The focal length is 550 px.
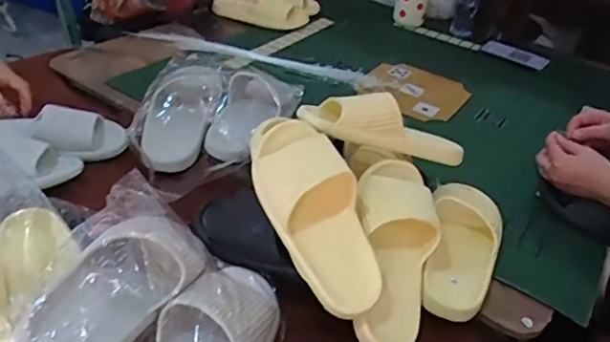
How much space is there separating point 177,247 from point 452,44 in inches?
43.72

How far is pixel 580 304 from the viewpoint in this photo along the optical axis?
0.705 metres

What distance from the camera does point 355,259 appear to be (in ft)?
1.974

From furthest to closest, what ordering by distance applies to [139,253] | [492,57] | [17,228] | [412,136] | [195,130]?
1. [492,57]
2. [195,130]
3. [412,136]
4. [17,228]
5. [139,253]

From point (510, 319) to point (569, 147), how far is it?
1.092 feet

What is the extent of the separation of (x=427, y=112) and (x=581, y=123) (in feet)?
0.974

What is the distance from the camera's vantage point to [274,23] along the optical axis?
4.692 ft

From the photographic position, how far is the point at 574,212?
0.843 metres

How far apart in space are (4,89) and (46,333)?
0.604 metres

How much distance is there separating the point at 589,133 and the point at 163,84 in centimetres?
73.1

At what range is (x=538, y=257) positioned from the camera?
76.0cm

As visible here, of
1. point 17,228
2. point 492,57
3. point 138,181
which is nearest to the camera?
point 17,228

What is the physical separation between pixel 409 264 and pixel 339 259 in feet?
0.365

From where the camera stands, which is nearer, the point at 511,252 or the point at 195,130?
the point at 511,252

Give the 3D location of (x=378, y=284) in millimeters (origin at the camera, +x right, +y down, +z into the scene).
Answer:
(81, 126, 606)

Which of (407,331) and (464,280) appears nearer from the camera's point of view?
(407,331)

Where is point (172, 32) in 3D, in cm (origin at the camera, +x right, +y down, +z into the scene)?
(-31.2, -32.8, 128.6)

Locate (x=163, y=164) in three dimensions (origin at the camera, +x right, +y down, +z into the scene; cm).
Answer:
(-21.9, -1.0, 84.5)

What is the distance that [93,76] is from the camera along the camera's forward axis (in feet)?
3.448

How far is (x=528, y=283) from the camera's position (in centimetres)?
72.6

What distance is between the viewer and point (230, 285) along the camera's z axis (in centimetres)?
63.0

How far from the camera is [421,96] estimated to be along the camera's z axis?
1.165 meters

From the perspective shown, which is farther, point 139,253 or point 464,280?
point 464,280
